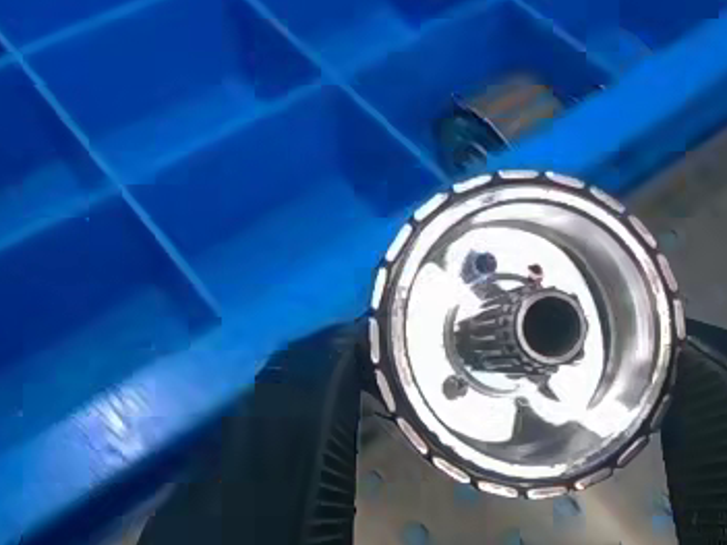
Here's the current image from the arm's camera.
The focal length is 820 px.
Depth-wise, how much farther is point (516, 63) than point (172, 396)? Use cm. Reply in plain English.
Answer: Depth difference is 9.7cm.
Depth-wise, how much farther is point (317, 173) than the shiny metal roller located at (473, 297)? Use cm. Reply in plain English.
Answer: Depth difference is 13.3cm.
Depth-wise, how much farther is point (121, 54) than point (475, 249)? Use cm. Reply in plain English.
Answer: Depth difference is 13.3cm.
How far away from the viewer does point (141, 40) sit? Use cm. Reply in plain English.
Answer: Roughly 23.1cm.
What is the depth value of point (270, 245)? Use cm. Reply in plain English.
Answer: The camera is 22.6cm from point (270, 245).
